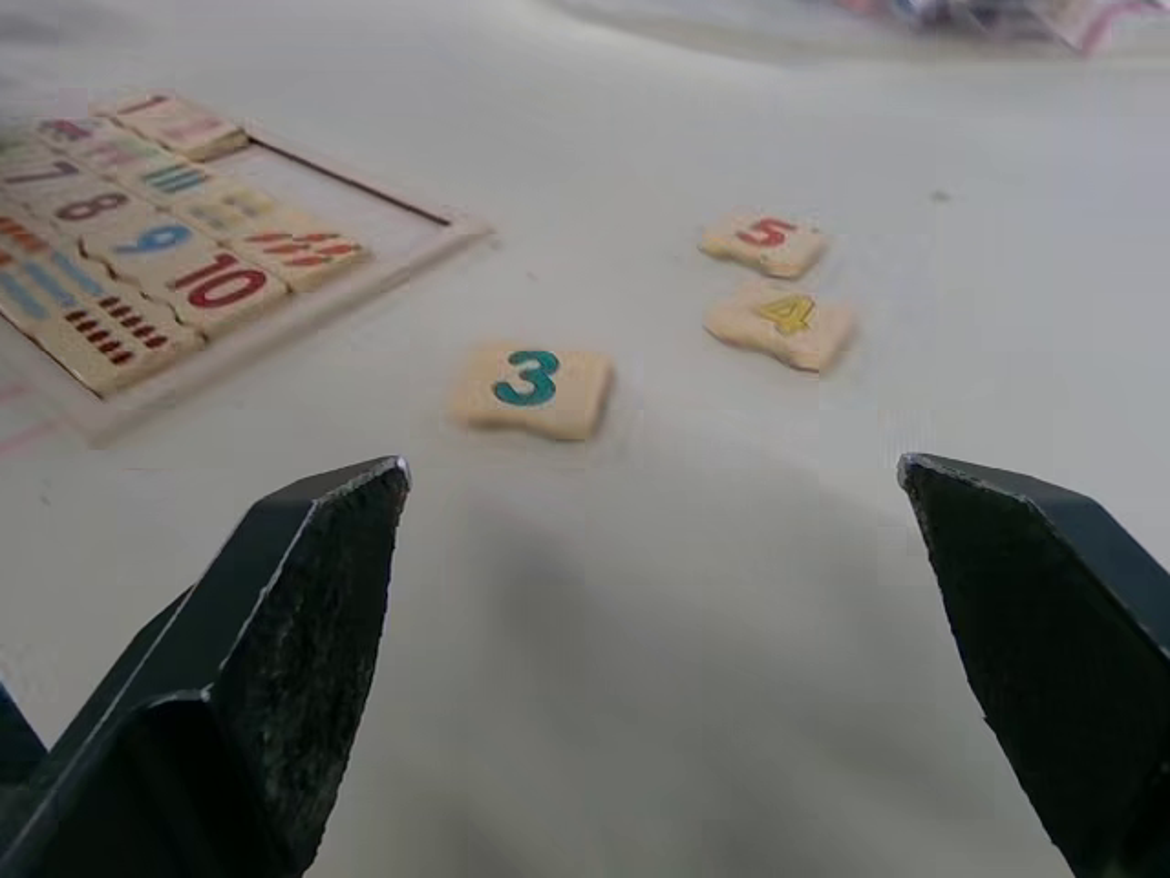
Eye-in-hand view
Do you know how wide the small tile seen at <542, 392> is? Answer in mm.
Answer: 36
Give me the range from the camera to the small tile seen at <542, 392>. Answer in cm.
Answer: 17.1
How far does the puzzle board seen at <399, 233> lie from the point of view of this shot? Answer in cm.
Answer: 22.9
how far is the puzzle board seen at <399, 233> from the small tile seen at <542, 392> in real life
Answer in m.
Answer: 0.094
